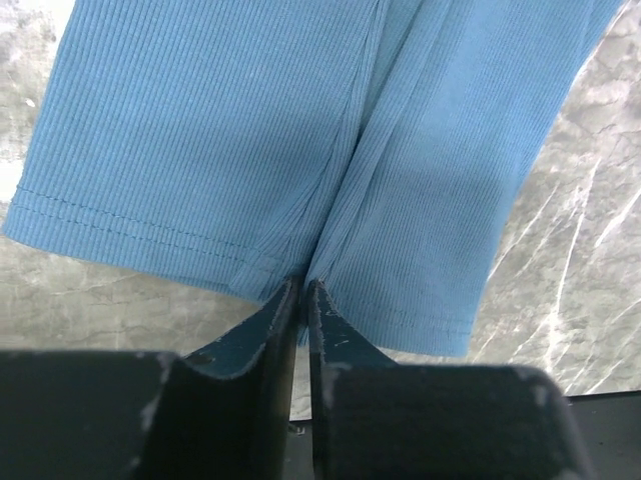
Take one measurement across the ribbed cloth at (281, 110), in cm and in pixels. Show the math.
Actual size: about 18.0 cm
Opposite edges: (60, 47), (522, 179)
Size in the image = sqrt((522 - 60)^2 + (179 - 47)^2) = 480 px
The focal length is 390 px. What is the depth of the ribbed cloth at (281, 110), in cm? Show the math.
Depth = focal length * actual size / size in the image = 390 * 18.0 / 480 = 14.6 cm
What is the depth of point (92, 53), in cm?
11.9
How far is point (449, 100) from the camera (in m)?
0.151
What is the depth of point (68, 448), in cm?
3.0
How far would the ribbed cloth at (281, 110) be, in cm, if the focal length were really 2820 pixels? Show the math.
Depth = focal length * actual size / size in the image = 2820 * 18.0 / 480 = 105.8 cm
